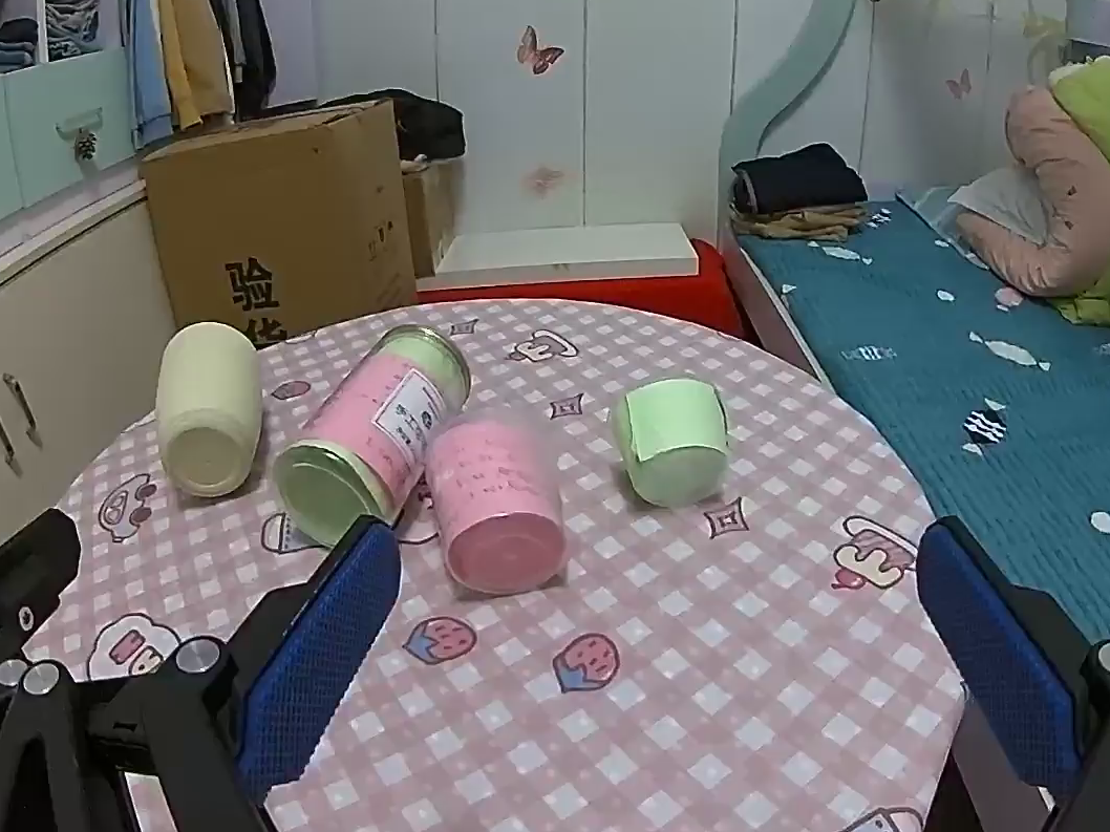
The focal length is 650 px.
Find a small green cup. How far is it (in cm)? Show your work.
Position in the image: (670, 442)
Endpoints: (659, 380), (690, 505)
Apparent size = sqrt((690 - 659)^2 + (505 - 380)^2) = 129 px
Actual size ≈ 6.7 cm
Depth = focal length * actual size / apparent size = 650 * 6.7 / 129 = 33.8 cm
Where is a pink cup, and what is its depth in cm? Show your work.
Position in the image: (497, 504)
Endpoints: (435, 514), (559, 493)
Apparent size = sqrt((559 - 435)^2 + (514 - 493)^2) = 126 px
Actual size ≈ 5.6 cm
Depth = focal length * actual size / apparent size = 650 * 5.6 / 126 = 28.9 cm
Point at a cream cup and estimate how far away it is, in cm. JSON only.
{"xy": [205, 410], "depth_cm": 30.5}
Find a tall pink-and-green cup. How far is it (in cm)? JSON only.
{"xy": [369, 430], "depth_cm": 29.5}
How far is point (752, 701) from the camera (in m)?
0.230
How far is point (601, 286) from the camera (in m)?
1.493
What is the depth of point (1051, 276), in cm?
120.2
